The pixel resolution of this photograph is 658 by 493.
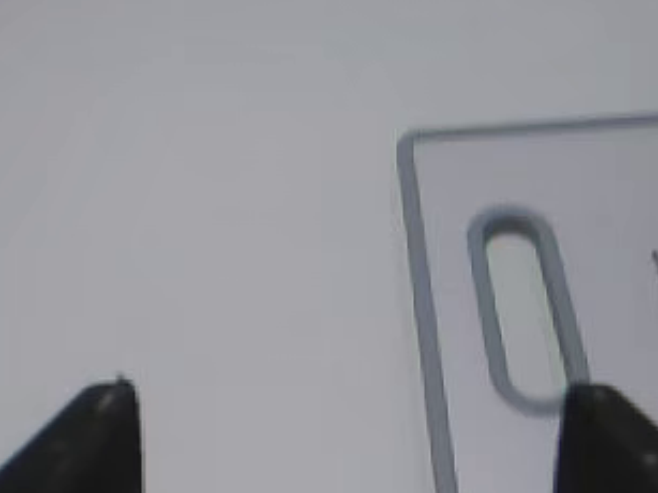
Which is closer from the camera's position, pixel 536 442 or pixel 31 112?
pixel 536 442

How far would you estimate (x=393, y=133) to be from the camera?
1.819 feet

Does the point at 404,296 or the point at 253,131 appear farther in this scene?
the point at 253,131

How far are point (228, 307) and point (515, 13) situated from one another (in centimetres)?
26.2

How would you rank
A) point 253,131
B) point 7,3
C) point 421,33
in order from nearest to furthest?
point 253,131 < point 421,33 < point 7,3

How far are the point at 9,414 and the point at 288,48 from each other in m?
0.269

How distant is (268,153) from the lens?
55.2 cm

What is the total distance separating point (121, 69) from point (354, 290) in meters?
0.222

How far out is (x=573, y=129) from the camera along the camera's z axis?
54.2 centimetres

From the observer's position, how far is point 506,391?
1.440 feet

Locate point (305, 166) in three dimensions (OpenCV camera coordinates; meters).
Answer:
(-0.012, -0.042, 0.544)

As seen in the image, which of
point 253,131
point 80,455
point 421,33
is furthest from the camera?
point 421,33

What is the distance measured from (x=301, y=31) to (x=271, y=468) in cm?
29.2

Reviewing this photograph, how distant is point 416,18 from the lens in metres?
0.622

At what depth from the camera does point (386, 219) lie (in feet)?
1.686

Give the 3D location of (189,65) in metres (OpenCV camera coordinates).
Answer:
(-0.081, -0.106, 0.609)

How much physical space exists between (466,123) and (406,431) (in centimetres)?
19.0

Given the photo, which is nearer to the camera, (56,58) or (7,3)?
(56,58)

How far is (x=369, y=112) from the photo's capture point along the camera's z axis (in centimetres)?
56.8

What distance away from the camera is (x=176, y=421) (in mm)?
447

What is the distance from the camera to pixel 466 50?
597 mm

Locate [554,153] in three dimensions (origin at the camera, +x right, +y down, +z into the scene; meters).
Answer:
(0.114, -0.047, 0.531)

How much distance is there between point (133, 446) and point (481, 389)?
13.29 inches
